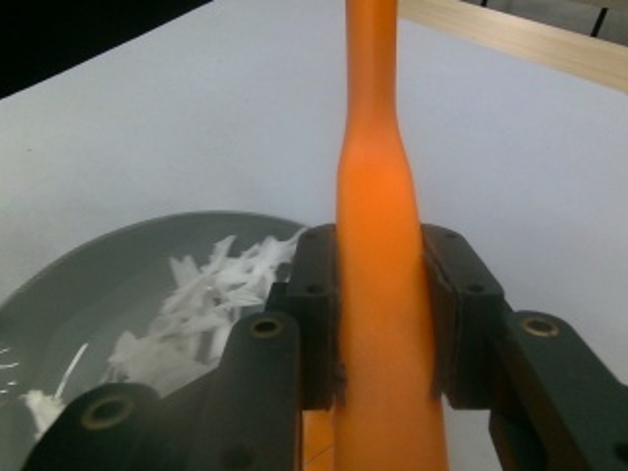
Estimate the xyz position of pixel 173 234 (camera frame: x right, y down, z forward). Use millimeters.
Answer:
(-69, 0, 215)

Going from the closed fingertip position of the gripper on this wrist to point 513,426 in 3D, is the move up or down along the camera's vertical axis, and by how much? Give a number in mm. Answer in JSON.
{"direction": "down", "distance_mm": 22}

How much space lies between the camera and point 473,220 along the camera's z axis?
23.1cm

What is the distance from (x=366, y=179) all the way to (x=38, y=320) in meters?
0.167

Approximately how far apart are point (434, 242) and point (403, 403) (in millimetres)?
39

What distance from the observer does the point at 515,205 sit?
0.765 feet

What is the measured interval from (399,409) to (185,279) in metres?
0.159

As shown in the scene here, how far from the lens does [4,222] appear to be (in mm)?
282

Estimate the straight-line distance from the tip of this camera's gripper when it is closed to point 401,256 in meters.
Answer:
0.014

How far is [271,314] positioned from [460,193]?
0.196m

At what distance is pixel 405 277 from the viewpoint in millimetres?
94

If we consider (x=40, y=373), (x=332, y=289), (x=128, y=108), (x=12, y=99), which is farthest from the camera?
(x=12, y=99)

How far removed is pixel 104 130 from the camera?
33.3 cm

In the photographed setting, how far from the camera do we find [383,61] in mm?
140

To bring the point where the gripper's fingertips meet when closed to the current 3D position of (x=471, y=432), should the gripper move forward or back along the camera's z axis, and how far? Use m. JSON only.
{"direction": "forward", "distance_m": 0.054}

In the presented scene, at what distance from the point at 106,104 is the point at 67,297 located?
21.0cm

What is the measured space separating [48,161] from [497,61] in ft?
1.133

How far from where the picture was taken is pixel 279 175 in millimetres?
275

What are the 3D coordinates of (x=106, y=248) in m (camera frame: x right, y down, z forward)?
(-0.098, 0.006, 0.209)

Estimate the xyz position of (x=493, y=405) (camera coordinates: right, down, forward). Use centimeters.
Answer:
(3.2, 3.0, 7.4)

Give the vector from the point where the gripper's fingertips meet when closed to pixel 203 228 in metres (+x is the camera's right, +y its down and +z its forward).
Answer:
(-0.071, -0.012, 0.105)

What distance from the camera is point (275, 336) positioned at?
70mm

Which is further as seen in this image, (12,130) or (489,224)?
(12,130)

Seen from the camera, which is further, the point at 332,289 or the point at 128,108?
the point at 128,108

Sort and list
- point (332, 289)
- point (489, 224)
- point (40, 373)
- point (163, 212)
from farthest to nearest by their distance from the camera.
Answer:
point (163, 212), point (489, 224), point (40, 373), point (332, 289)

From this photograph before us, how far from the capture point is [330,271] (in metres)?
0.089

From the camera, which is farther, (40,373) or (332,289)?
(40,373)
